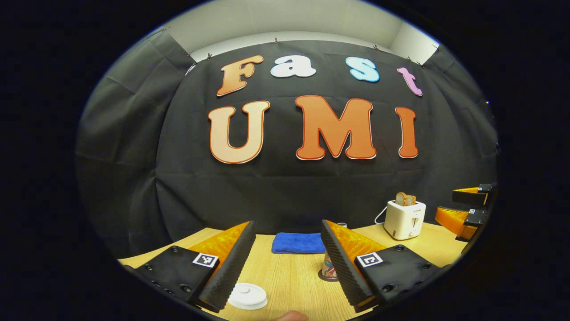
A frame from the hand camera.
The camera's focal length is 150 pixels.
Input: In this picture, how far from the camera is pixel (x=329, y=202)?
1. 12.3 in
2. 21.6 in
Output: 2
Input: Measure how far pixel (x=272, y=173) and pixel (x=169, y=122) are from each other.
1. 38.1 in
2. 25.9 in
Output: 2
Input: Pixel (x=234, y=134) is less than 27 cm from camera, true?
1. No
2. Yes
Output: 1
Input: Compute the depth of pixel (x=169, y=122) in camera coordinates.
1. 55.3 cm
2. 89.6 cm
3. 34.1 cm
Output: 1
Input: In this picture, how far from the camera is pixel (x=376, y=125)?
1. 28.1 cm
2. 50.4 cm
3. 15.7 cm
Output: 2
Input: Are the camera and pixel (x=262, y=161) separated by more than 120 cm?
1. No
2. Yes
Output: 1
